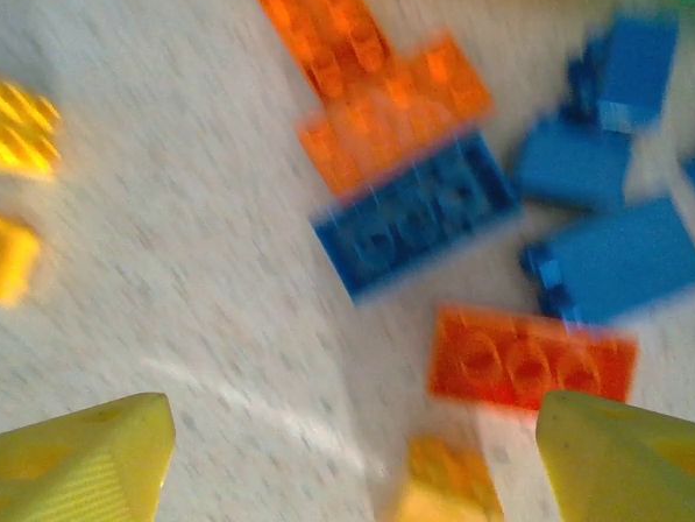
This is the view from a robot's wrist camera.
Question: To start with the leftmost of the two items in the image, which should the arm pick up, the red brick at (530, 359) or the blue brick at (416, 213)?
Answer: The blue brick

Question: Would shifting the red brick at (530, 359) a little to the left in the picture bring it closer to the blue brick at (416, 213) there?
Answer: Yes

